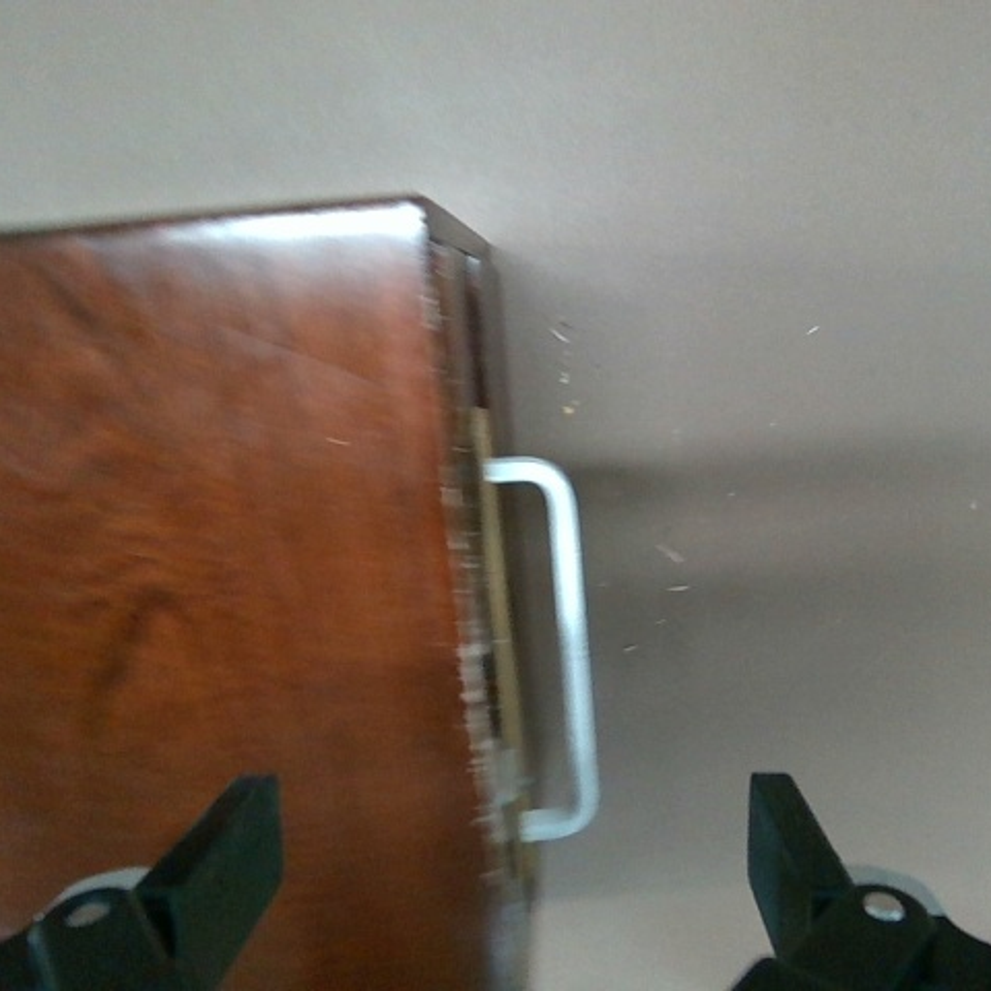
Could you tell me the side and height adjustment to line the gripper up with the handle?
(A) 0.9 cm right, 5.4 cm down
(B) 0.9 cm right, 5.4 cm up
B
